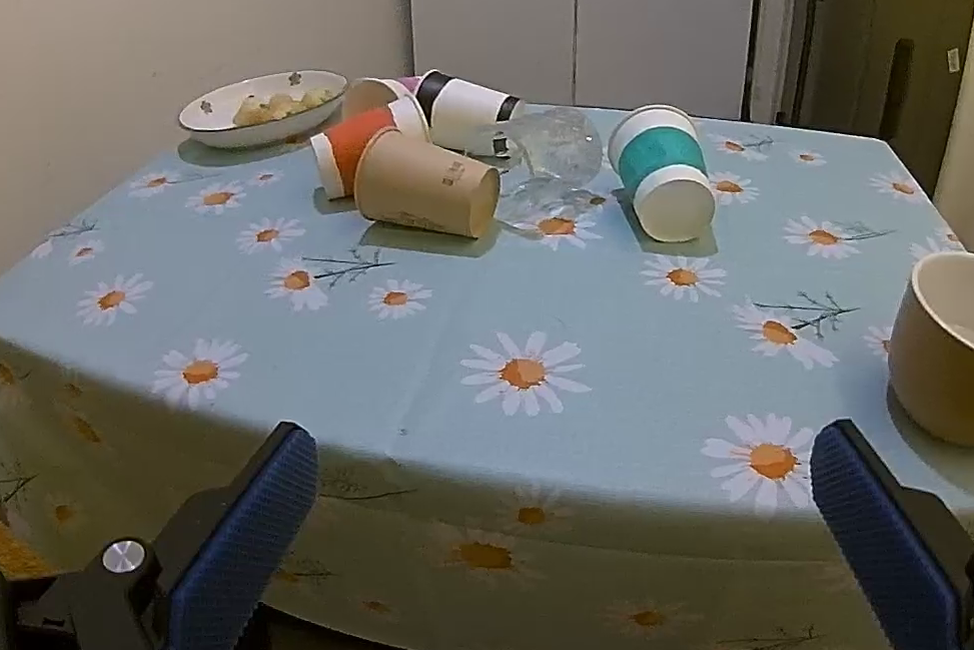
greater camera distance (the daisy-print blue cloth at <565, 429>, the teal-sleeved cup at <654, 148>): the teal-sleeved cup
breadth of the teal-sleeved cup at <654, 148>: 6cm
